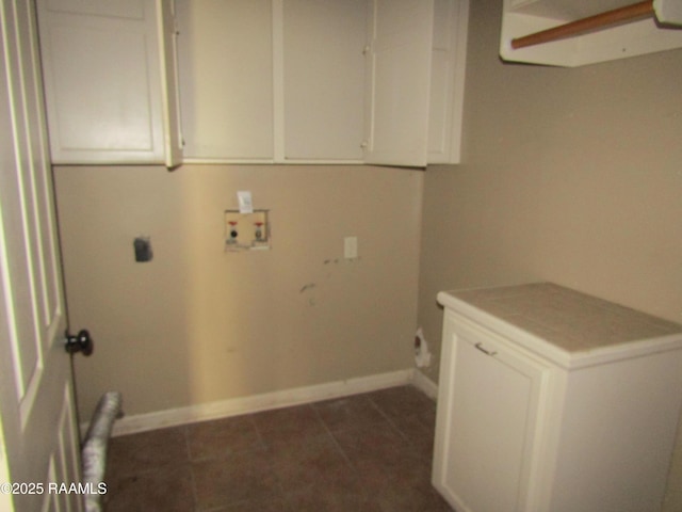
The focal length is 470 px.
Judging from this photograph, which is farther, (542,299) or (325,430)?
(325,430)

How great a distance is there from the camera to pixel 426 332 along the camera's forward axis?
9.27ft

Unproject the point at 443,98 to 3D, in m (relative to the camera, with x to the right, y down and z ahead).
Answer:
(0.50, -0.77, 2.30)

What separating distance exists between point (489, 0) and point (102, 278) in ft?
7.32

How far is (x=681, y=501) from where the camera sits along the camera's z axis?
1.51 m

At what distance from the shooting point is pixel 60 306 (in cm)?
125

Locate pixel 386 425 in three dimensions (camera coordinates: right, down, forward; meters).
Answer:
(0.25, 0.92, 2.54)

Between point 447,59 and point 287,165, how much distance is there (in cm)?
95

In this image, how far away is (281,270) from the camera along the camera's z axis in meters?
2.57

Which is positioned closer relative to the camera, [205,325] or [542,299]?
[542,299]

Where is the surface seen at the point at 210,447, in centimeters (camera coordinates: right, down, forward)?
(-65, 95, 234)

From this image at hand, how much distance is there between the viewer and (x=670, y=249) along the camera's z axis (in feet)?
4.84

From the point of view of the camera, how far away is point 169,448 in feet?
7.64

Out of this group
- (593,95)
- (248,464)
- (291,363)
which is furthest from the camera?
(291,363)

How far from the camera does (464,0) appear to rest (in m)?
2.25

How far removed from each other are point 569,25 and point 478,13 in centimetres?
84

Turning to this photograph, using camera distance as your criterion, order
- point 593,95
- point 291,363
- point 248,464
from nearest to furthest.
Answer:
point 593,95, point 248,464, point 291,363

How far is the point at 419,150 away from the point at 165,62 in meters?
1.04

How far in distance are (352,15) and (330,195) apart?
2.97ft

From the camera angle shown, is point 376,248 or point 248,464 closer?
point 248,464

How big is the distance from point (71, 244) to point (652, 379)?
2362mm

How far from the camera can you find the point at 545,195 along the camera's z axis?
1929mm

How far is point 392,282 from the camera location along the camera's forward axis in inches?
111
